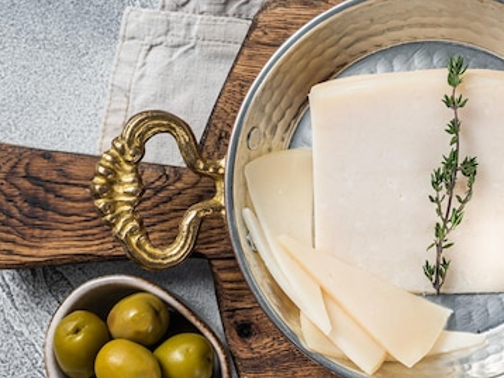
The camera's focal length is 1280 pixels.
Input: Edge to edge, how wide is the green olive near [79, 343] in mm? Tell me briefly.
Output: Just about 22 mm.
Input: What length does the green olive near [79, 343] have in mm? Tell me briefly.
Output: It measures roughly 31 mm.
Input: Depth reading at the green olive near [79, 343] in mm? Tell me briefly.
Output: 580 mm, roughly.
